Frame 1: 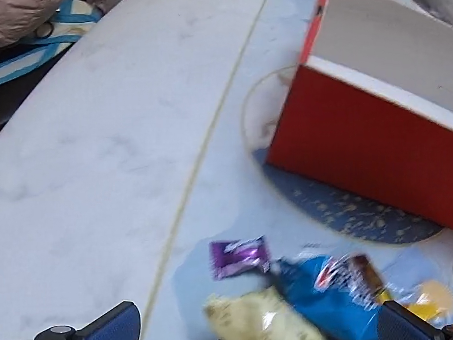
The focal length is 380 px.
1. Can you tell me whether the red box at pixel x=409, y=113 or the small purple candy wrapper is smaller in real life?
the small purple candy wrapper
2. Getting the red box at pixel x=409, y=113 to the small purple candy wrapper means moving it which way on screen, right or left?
left
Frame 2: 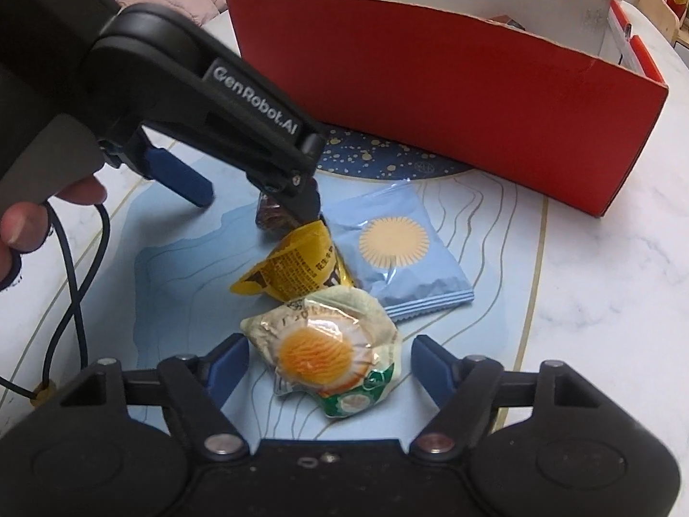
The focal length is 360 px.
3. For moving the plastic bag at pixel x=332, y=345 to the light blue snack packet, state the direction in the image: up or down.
up
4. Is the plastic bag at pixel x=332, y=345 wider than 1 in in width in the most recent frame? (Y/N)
Y
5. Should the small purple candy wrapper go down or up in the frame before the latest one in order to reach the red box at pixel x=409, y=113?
up
